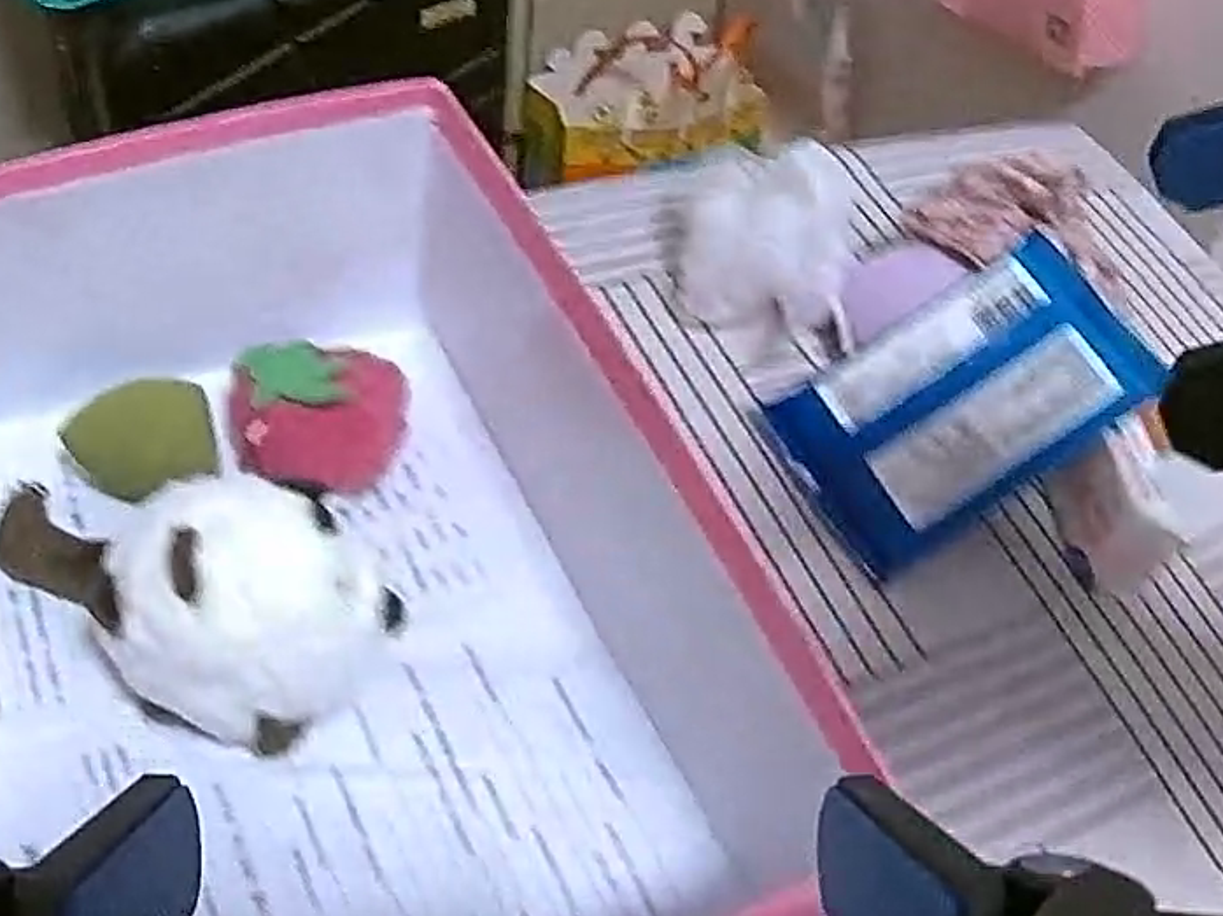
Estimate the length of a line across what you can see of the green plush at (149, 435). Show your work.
True span ≈ 4.8 cm
Opposite edges: (76, 465), (211, 411)
Span in the image = √((211 − 76)² + (465 − 411)²) = 145 px
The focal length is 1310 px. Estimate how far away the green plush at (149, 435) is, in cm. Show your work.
Depth = focal length × true span / span in the image = 1310 × 4.8 / 145 = 43.4 cm
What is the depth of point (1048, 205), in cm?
48.3
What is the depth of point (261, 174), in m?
0.407
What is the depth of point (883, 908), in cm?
12.2
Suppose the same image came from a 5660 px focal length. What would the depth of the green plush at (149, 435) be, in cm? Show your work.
Depth = focal length × true span / span in the image = 5660 × 4.8 / 145 = 187.4 cm
